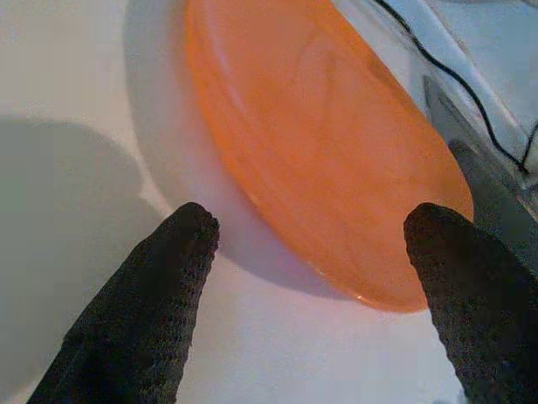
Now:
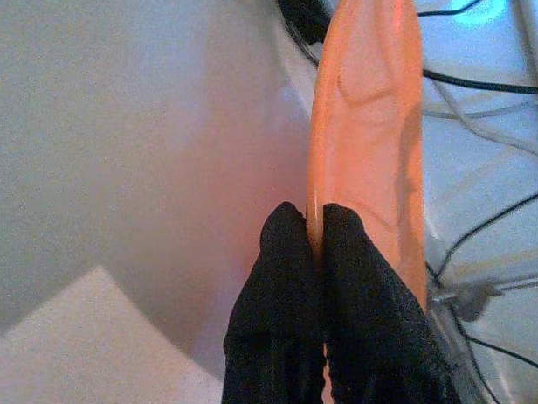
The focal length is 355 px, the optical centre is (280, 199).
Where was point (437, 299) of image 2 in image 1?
[524, 187]
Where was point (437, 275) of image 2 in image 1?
[521, 163]
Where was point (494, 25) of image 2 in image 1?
out of view
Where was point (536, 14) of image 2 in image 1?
out of view
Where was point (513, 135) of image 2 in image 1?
out of view
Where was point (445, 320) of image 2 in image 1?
[537, 205]
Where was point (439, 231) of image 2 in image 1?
[517, 119]
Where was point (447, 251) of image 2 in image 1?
[530, 137]
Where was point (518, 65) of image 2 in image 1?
out of view
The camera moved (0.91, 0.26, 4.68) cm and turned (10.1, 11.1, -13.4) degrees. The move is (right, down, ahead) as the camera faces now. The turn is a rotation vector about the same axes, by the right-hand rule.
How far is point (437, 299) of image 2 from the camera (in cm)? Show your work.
In image 1: (524, 187)
Lens distortion: small
Corrected for the turn = (524, 187) rotated by (-10.1, -11.1, 13.4) degrees = (428, 293)
Disparity in x = 428 - 437 = -9 px, too small to triangulate
Estimated depth ≈ 50.4 cm
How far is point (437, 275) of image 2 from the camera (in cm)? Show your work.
In image 1: (521, 163)
Lens distortion: small
Corrected for the turn = (521, 163) rotated by (-10.1, -11.1, 13.4) degrees = (428, 270)
Disparity in x = 428 - 437 = -9 px, too small to triangulate
Estimated depth ≈ 52.6 cm
